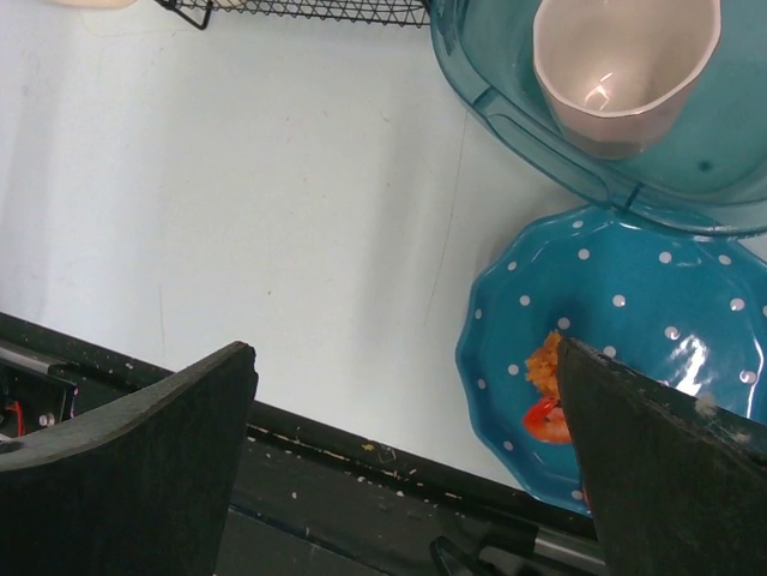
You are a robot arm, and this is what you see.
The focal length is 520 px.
The vertical direction in the picture that takes the blue plate at (672, 300) to the white bowl at (623, 51) is up.
Best lateral move for the gripper to clear the white bowl at (623, 51): left.
Sideways direction for the blue plate at (672, 300) to reach alignment with the gripper, in image terms: left.
